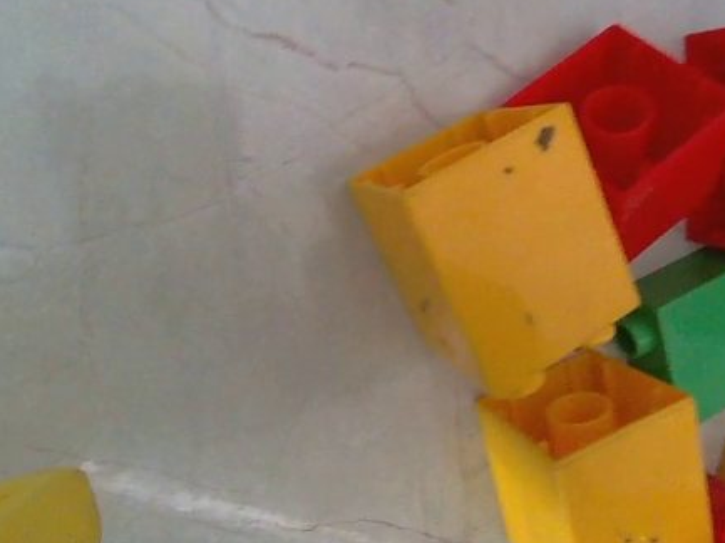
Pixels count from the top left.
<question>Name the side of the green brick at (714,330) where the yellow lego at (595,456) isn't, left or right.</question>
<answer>right</answer>
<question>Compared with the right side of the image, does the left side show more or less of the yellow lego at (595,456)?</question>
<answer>less</answer>
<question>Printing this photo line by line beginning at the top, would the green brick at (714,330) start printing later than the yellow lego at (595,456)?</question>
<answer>no</answer>
